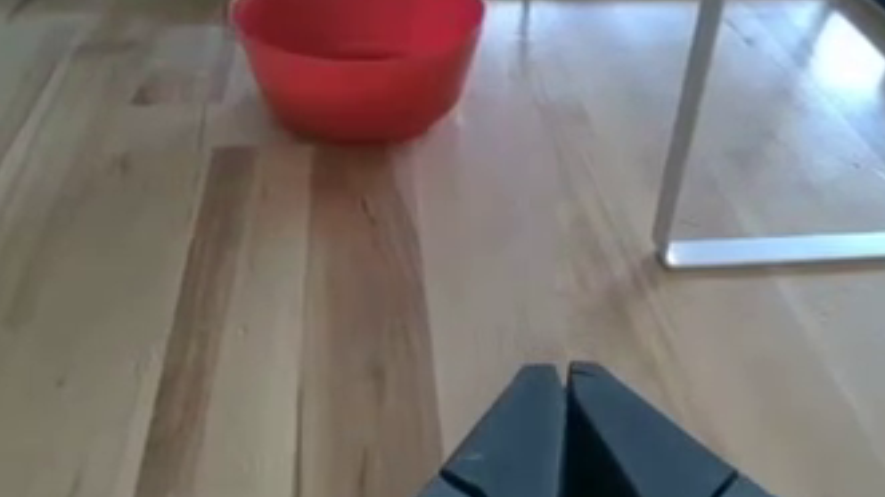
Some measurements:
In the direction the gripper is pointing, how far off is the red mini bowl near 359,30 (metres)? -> 0.355 metres or so.
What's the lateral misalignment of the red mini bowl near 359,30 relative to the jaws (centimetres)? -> My estimate is 7.6 centimetres left.
